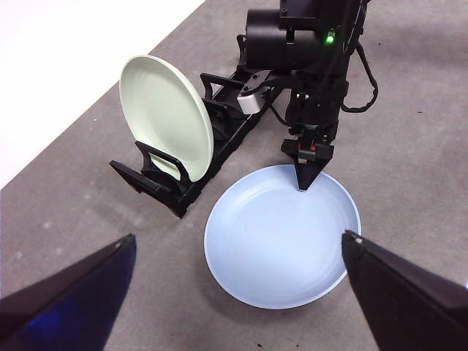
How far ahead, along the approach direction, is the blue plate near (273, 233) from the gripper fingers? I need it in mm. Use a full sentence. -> Depth-wise, along the approach, the blue plate near (273, 233) lies in front of the fingers by 277mm.
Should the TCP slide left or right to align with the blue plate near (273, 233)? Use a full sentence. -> With the gripper as reference, the blue plate near (273, 233) sits to the right.
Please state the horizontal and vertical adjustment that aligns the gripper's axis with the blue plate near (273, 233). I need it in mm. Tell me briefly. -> Go 46mm right and 158mm down.
